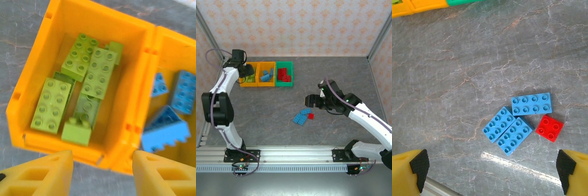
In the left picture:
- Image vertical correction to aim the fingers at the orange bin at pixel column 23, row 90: up
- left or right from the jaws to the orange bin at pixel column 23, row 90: left
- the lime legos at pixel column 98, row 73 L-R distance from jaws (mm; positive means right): -5
